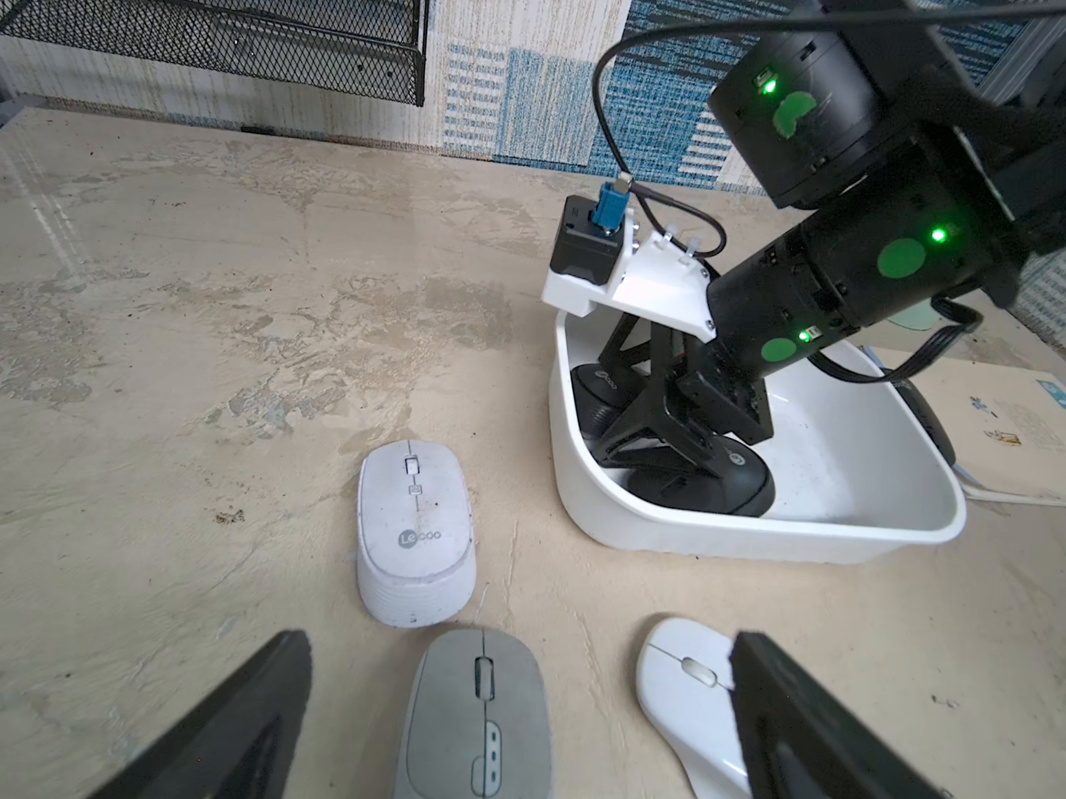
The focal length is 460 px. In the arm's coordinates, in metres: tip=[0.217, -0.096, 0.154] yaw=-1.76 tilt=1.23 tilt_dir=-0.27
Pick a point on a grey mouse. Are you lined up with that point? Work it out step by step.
Grey mouse: pixel (477, 722)
Going straight down, the gripper lands at: (466, 744)
Gap right in the image ≈ 0.004 m
Gap up in the image ≈ 0.008 m
Image right, in the arm's axes = (cos(yaw), sin(yaw)) = (cos(-1.76), sin(-1.76)) = (-0.188, -0.982)
Image up, in the arm's axes = (-sin(yaw), cos(yaw)) = (0.982, -0.188)
Move = gap right * image right + gap up * image up = 0.004 * (-0.188, -0.982) + 0.008 * (0.982, -0.188) = (0.007, -0.005) m
Goal = tip + move = (0.217, -0.096) + (0.007, -0.005) = (0.224, -0.101) m
Length of the move = sqrt(0.007^2 + (-0.005)^2) = 0.009 m
Lined up (within 0.02 m)? 0.009 < 0.02, so yes
